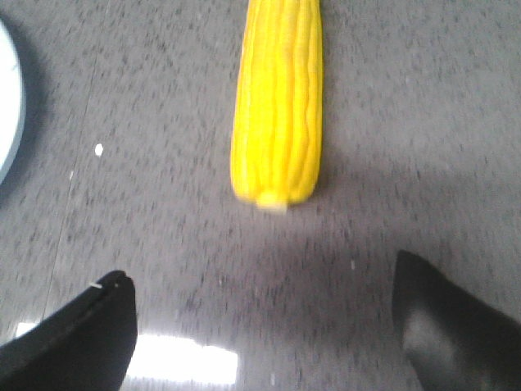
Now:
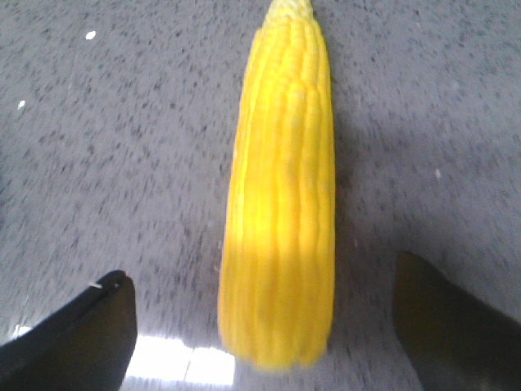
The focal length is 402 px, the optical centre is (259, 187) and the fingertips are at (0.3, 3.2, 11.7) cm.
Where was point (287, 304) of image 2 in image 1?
[283, 146]
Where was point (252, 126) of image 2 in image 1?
[257, 24]
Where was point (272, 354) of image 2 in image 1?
[273, 182]
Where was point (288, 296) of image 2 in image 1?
[285, 141]
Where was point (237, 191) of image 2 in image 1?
[246, 73]
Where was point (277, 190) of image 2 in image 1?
[276, 67]
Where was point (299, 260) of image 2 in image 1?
[293, 117]
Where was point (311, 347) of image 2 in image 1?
[303, 179]
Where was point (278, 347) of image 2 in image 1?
[277, 174]
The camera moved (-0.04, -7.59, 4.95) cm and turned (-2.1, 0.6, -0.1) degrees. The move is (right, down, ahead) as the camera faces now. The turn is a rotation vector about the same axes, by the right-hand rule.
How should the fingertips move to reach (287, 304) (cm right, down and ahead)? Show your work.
Same point in image 1: (283, 146)
Lens distortion: small
With the camera's turn undone = (283, 146) rotated by (2.1, -0.6, 0.1) degrees = (279, 131)
Parallax in y = 131 - 304 = -173 px
Pixels from centre = 131 - 187 = -56 px
Depth = (focal length * move down - pixels from centre * move ahead) / parallax = (402 * (-7.59) - (-56) * 4.95) / (-173) = (-3051.18 - (-277.2)) / (-173) = -2773.98 / (-173) = 16.0 cm
Right of the camera = (x - centre x) * depth / focal length = (287 - 259) * 16.0 / 402 = 1.1 cm
Down from the camera = (y - centre y) * depth / focal length = (304 - 187) * 16.0 / 402 = 4.7 cm
Offset = (right, down, depth) - fingertips = (1.1, 4.7, 16.0) - (0.3, 3.2, 11.7) = (0.8, 1.5, 4.3) cm
Between the fingers? no
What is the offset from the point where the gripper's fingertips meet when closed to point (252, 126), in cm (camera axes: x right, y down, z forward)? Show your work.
Same point in image 1: (257, 24)
Lens distortion: small
With the camera's turn undone = (257, 24) rotated by (2.1, -0.6, 0.1) degrees = (253, 7)
Parallax in y = 7 - 126 = -119 px
Pixels from centre = 7 - 187 = -180 px
Depth = (focal length * move down - pixels from centre * move ahead) / parallax = (402 * (-7.59) - (-180) * 4.95) / (-119) = (-3051.18 - (-891)) / (-119) = -2160.18 / (-119) = 18.2 cm
Right of the camera = (x - centre x) * depth / focal length = (252 - 259) * 18.2 / 402 = -0.3 cm
Down from the camera = (y - centre y) * depth / focal length = (126 - 187) * 18.2 / 402 = -2.8 cm
Offset = (right, down, depth) - fingertips = (-0.3, -2.8, 18.2) - (0.3, 3.2, 11.7) = (-0.6, -6.0, 6.5) cm
Between the fingers? no
